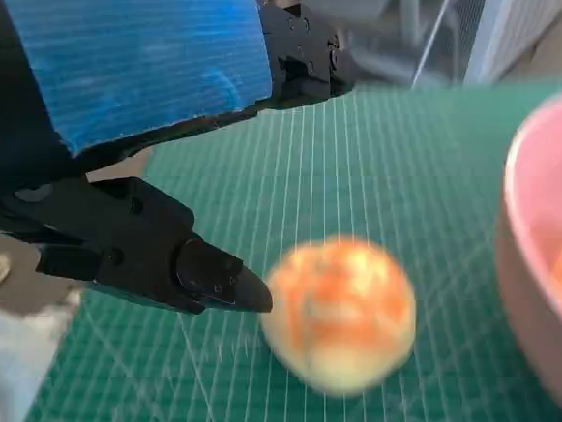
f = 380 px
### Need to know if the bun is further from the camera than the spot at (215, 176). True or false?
False

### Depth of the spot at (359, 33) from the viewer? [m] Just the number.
1.299

